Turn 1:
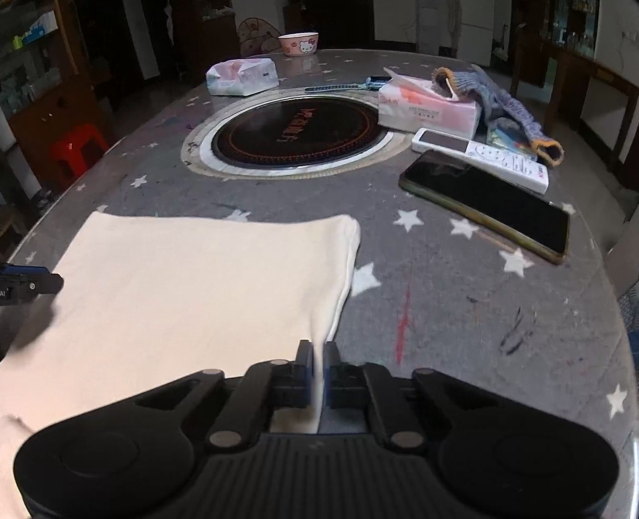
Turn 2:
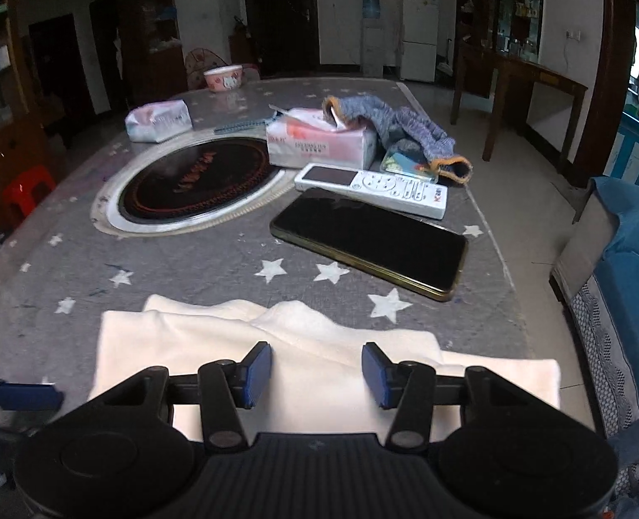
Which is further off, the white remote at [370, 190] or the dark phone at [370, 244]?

the white remote

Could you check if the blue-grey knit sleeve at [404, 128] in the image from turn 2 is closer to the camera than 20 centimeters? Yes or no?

no

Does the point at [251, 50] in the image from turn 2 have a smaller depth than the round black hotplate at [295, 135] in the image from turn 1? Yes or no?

no

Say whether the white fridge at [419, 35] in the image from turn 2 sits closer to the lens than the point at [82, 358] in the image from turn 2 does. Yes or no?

no

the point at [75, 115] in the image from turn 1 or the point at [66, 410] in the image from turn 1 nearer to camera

the point at [66, 410] in the image from turn 1

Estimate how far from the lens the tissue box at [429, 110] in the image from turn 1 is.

31 centimeters

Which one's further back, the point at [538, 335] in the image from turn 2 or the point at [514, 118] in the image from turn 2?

the point at [514, 118] in the image from turn 2

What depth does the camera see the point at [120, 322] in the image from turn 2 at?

15 centimeters

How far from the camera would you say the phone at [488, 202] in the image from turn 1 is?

23 centimeters

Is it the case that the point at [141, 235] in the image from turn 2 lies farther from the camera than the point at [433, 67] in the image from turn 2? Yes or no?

no

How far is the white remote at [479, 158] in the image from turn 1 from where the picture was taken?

28 centimeters

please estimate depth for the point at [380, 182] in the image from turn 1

28 centimeters

